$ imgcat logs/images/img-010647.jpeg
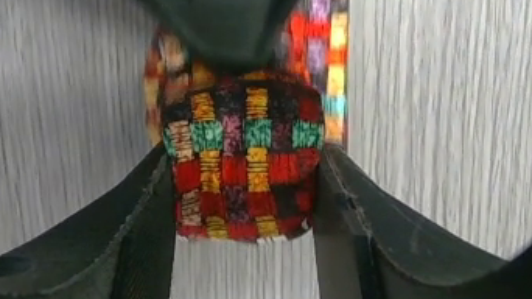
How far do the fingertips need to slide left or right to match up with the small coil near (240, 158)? 0.2 centimetres left
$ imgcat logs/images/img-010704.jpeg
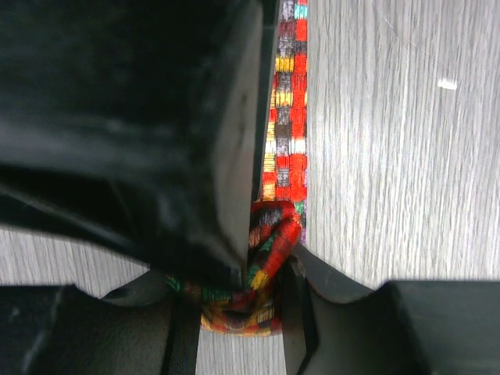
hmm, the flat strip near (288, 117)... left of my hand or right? right
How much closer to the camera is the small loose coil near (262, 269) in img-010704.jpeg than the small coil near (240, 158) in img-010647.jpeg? 2.9 centimetres
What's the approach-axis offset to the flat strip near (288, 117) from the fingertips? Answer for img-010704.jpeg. 2.2 centimetres
